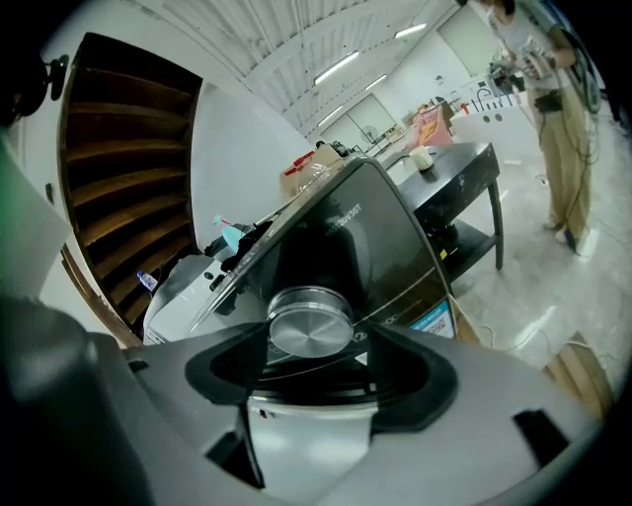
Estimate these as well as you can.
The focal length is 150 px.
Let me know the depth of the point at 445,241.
76.1 centimeters
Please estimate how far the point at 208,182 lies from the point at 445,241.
214.1 centimeters
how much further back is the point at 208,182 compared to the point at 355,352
118.9 centimeters
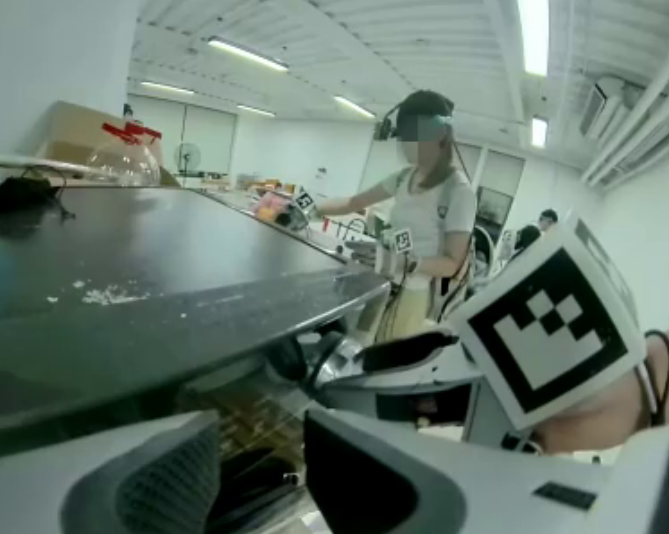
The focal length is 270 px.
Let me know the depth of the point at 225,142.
530.0 centimeters
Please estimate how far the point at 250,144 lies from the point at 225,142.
56.1 centimeters
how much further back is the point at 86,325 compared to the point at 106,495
6.3 centimeters
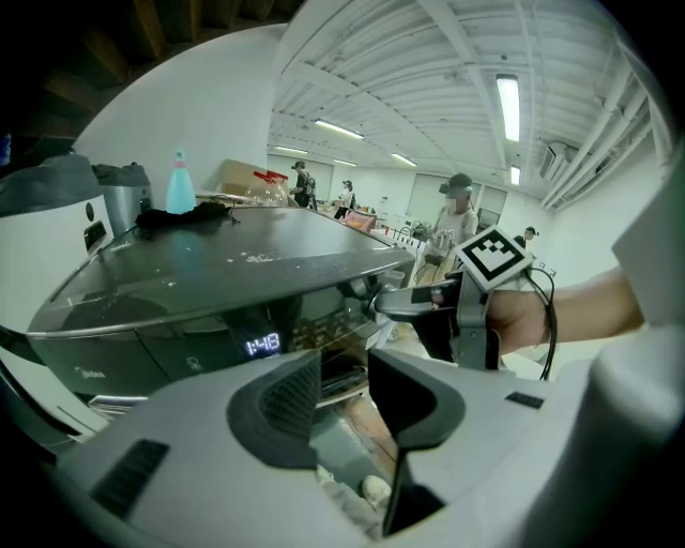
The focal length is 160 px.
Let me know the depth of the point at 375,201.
527.7 centimeters
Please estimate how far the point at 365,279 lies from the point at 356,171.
616.0 centimeters
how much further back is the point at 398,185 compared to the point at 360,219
170.6 centimeters
